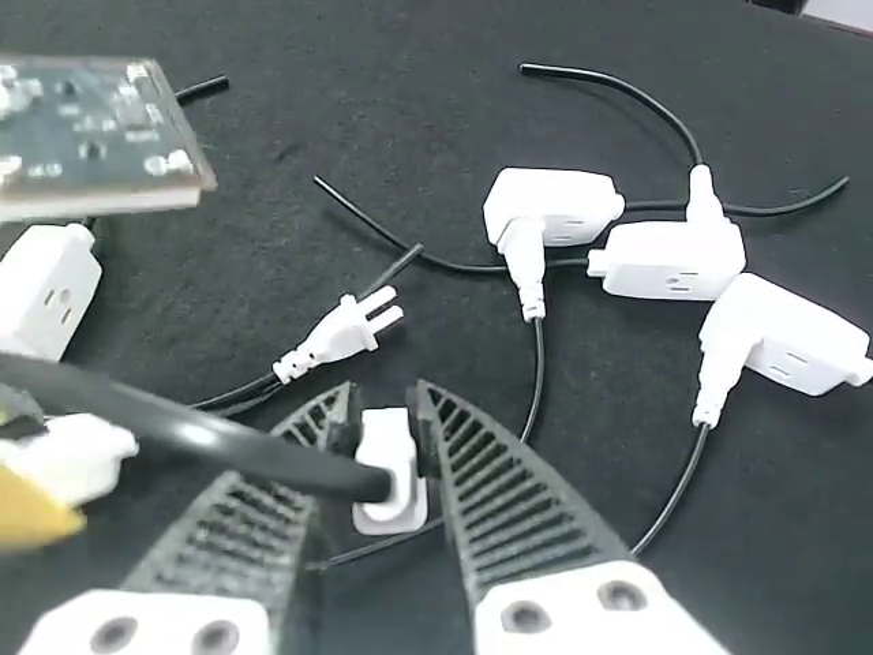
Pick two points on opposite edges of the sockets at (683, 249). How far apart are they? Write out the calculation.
Actual size ~ 4.9 cm
Edges: (620, 296), (726, 218)
Size in the image = sqrt((726 - 620)**2 + (296 - 218)**2) = 132 px
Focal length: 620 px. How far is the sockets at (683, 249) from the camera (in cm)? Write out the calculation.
Depth = focal length * actual size / size in the image = 620 * 4.9 / 132 = 23.0 cm
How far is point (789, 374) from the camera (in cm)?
22.8
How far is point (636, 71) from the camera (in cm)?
33.0
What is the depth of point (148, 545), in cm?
20.0
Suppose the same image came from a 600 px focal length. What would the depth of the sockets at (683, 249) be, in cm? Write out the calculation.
Depth = focal length * actual size / size in the image = 600 * 4.9 / 132 = 22.3 cm
